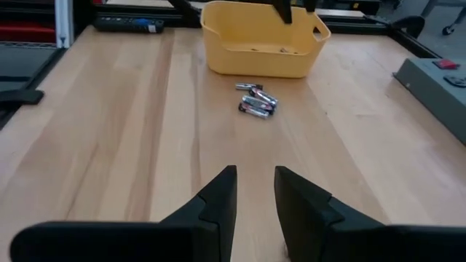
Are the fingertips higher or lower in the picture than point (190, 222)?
higher
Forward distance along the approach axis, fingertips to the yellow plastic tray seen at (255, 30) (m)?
0.402
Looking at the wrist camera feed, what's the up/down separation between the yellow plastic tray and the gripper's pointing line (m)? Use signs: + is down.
-0.081
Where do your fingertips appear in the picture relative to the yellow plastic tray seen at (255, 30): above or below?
below
